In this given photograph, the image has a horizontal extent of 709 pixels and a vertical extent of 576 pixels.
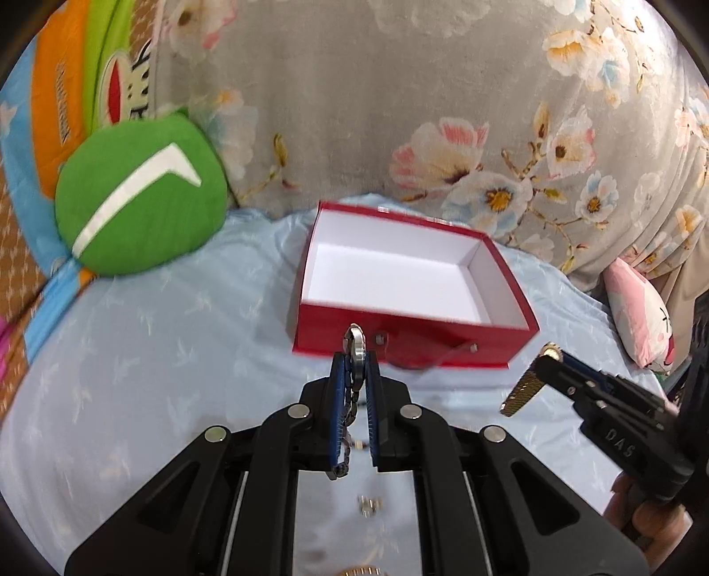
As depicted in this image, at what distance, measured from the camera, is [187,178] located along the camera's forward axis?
0.394m

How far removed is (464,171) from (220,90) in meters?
0.503

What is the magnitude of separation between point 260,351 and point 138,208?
12.38 inches

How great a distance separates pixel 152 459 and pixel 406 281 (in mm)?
456

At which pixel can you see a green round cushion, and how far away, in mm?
[138, 208], 328 mm

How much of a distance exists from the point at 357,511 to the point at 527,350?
1.279ft

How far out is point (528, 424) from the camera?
28.8 cm

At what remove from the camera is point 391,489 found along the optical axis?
0.212 m

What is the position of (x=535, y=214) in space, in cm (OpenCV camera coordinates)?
(45.0, -18.1, 55.1)

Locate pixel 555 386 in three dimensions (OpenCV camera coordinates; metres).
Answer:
(0.132, 0.065, 0.135)

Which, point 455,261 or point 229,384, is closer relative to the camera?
point 229,384

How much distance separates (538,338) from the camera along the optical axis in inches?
17.43

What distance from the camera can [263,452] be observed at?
5.6 centimetres

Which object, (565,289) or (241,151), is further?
(565,289)

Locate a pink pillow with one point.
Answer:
(637,310)

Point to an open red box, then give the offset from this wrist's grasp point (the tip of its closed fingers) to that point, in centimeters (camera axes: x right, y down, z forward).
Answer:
(411, 337), offset (6.7, 2.3, 17.8)

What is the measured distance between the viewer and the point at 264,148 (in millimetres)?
455

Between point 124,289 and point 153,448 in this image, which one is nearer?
point 153,448

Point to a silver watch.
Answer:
[355, 348]

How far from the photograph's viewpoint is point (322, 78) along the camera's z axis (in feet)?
1.182

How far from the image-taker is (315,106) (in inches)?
15.78
